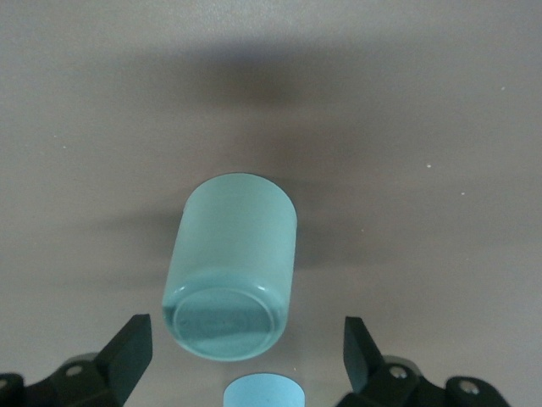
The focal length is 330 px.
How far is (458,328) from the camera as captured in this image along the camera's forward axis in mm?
264

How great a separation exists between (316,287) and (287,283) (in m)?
0.09

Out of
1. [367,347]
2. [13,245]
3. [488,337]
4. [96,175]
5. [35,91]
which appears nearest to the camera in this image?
[367,347]

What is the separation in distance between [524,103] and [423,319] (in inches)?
6.61

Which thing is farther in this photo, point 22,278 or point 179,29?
point 22,278

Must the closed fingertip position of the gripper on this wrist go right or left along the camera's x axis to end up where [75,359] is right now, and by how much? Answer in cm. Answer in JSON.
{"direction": "left", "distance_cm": 5.6}

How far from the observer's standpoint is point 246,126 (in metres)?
0.19

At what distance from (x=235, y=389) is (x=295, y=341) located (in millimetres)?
75

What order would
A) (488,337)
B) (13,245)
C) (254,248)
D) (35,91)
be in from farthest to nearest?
(488,337) > (13,245) > (35,91) > (254,248)

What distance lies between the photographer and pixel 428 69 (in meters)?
0.17

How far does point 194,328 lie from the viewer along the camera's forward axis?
14.5 cm

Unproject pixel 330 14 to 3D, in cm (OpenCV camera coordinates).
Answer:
(2.9, -9.4, 16.2)

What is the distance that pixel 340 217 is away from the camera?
21.5cm

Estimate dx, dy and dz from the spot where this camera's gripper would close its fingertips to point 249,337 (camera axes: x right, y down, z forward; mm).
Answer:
(0, 0, -16)

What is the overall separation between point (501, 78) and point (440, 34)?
44mm

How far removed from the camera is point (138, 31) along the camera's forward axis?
6.46 inches

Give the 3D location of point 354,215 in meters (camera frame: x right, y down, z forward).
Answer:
(0.053, 0.007, 0.215)

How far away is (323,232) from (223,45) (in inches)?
5.05

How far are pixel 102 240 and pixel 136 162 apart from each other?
0.215ft

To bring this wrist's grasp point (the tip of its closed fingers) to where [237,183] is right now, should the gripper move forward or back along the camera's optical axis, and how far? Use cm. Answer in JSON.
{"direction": "forward", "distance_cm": 3.0}

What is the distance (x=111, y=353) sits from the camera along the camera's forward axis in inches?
4.59

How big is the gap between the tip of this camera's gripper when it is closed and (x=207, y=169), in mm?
93

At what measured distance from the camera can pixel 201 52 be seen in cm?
16.9

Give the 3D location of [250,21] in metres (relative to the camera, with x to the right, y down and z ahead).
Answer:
(-0.011, -0.091, 0.163)

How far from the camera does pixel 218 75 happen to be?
6.86 inches

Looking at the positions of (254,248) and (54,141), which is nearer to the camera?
(254,248)

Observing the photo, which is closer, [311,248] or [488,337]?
[311,248]
